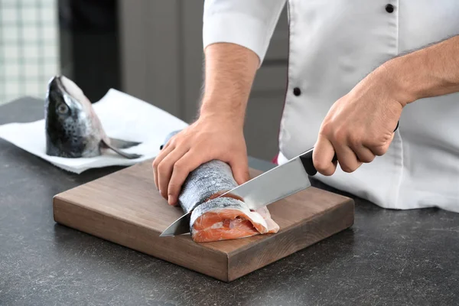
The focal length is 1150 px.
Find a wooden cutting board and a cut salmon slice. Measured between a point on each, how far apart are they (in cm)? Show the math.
Wooden cutting board: pixel (220, 260), depth ~ 132.2 cm
Cut salmon slice: pixel (229, 220), depth ~ 135.7 cm
Gap across the image ~ 4.5 cm
Depth gap = 135.7 - 132.2 = 3.5 cm
Straight-line distance = sqrt(gap across the image**2 + depth gap**2) = sqrt(4.5**2 + 3.5**2) = 5.7 cm
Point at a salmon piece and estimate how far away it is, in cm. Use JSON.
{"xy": [219, 208], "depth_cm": 135.6}
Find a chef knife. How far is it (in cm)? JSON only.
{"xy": [265, 188], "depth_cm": 138.9}
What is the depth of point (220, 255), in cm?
132.1
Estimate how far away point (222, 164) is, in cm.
151.0
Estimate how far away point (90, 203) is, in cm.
146.5
